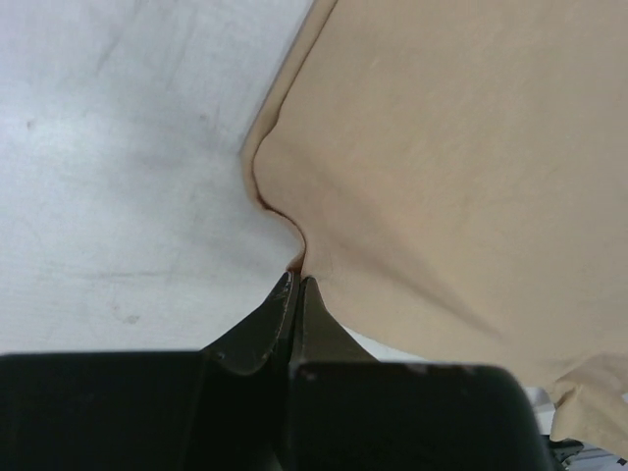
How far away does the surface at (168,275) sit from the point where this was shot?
9.0 inches

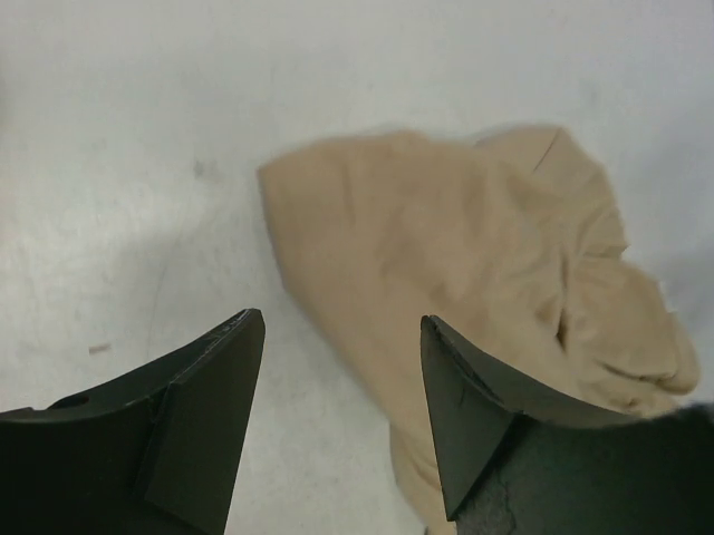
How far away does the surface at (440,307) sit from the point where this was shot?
14.7 inches

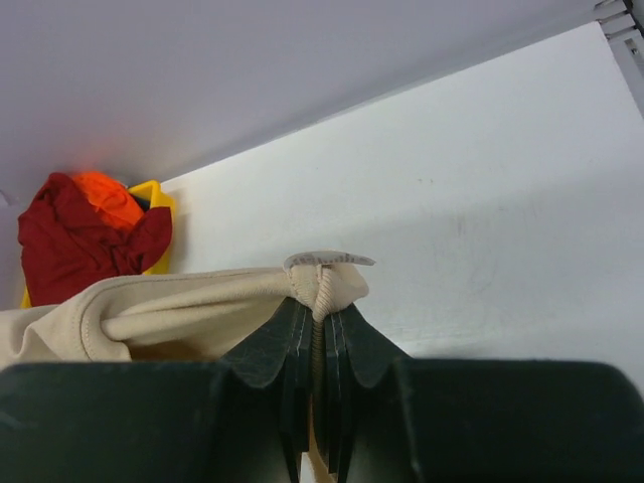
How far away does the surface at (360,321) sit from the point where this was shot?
4.0 inches

